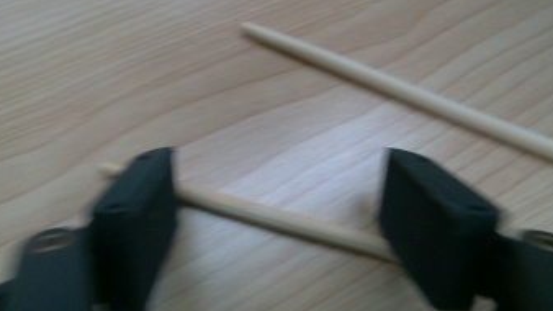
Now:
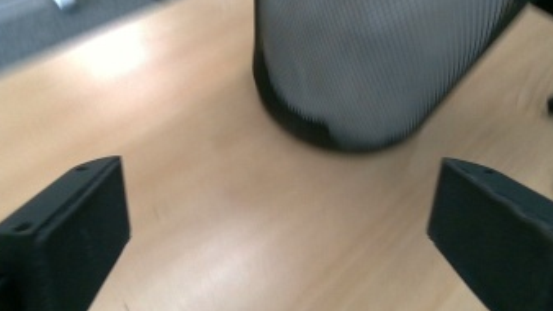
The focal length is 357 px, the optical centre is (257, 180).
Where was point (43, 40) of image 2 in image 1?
out of view
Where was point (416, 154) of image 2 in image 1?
out of view
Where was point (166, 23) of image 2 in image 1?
out of view
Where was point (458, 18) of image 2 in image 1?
out of view
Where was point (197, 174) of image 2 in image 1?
out of view
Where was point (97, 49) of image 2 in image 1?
out of view
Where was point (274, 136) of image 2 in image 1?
out of view
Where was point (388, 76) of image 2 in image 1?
out of view
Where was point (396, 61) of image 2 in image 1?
out of view
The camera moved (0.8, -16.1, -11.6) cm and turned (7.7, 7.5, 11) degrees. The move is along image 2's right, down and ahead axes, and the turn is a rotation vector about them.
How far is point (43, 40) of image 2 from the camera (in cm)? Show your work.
Same point in image 1: out of view, so can't triangulate
Depth by eye ≈ 125.8 cm
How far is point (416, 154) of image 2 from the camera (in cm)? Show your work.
Same point in image 1: out of view, so can't triangulate
Depth by eye ≈ 35.0 cm
